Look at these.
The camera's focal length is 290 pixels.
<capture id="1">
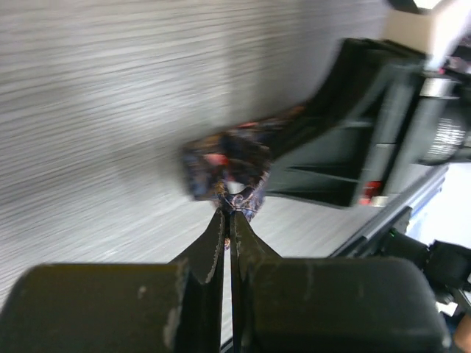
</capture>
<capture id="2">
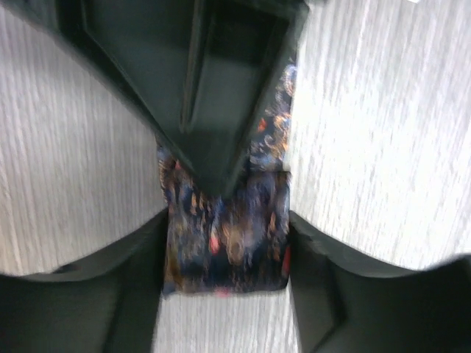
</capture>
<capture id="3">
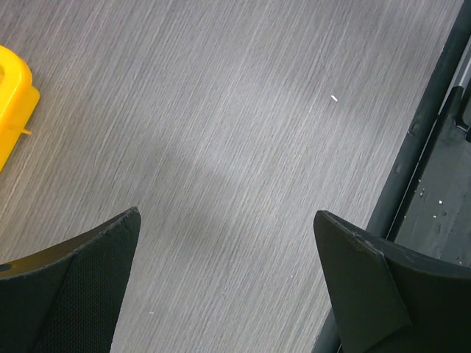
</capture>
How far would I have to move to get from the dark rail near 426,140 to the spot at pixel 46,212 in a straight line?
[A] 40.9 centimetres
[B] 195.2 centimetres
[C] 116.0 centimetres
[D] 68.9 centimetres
A
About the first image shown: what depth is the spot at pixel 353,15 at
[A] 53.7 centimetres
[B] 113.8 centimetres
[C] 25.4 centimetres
C
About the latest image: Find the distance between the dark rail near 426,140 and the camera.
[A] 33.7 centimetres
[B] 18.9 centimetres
A
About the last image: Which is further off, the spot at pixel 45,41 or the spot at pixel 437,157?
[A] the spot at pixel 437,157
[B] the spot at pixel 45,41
A
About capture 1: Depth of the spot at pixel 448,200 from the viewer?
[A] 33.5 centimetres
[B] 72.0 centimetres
B
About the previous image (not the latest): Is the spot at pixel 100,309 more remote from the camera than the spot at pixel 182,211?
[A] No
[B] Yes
A
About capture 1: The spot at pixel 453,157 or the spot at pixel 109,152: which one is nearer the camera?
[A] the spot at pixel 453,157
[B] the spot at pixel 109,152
B
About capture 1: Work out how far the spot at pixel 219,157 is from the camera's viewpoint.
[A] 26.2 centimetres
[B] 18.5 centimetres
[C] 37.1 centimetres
B
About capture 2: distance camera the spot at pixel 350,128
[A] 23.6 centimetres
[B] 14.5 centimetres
B
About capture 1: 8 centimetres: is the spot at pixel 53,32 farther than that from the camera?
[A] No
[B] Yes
B
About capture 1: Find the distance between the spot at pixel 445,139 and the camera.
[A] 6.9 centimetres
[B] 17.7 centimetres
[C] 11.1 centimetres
B
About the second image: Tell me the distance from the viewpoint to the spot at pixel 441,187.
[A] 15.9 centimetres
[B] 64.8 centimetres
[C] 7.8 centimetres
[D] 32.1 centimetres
A
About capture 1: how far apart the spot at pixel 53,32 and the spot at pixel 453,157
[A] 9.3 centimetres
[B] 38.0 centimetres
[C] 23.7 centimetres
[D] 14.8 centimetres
C
